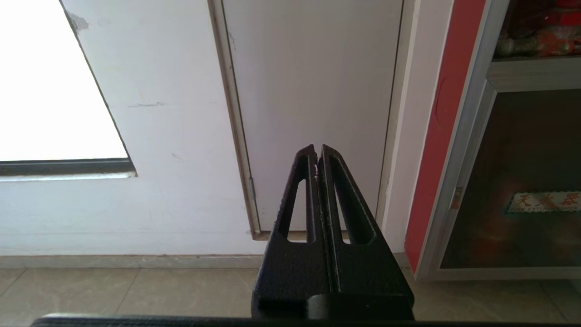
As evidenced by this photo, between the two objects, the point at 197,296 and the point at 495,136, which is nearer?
the point at 495,136

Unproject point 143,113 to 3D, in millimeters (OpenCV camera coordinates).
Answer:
(-514, -183, 1012)

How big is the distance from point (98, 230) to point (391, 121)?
4.582 feet

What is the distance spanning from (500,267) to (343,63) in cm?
94.4

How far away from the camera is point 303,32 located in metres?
0.869

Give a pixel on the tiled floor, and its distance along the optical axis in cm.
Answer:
[181,290], 136.7 cm

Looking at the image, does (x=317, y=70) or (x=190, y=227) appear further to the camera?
(x=190, y=227)

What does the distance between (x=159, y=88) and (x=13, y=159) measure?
87.4 centimetres

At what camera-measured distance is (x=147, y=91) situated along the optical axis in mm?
964

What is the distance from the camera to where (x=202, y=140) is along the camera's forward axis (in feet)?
3.476

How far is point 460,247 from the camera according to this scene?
1030 mm

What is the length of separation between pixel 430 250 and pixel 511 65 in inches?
25.33

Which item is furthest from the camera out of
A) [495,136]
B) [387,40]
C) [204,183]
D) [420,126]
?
[204,183]

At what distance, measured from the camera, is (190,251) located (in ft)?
4.667

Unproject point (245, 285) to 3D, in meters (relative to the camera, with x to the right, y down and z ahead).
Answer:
(-0.213, 0.557, 1.360)

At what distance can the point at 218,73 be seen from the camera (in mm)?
920

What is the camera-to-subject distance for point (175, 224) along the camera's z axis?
1.316 meters

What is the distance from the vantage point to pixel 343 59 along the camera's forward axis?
90.5 cm
